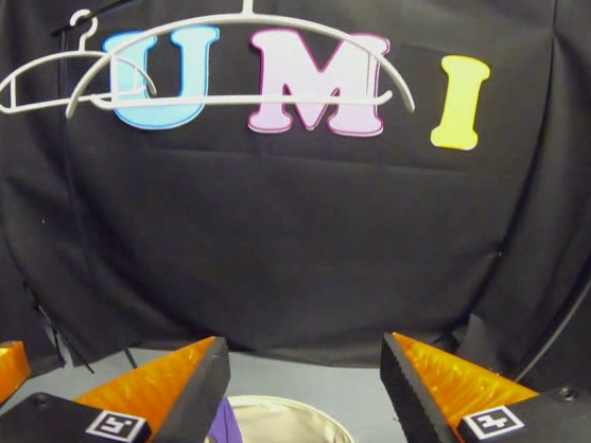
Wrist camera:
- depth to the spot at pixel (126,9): 65.0cm.
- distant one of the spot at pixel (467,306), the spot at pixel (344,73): The spot at pixel (467,306).
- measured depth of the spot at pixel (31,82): 72.5cm.
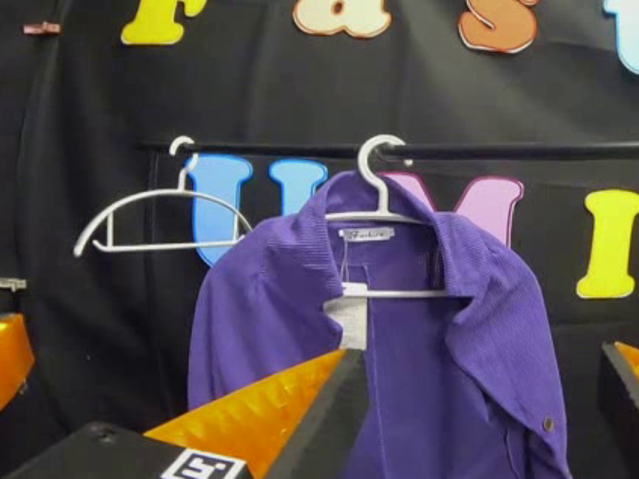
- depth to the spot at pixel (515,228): 103.4cm.
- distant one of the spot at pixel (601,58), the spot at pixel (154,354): The spot at pixel (154,354).
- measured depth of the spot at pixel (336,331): 50.4cm.
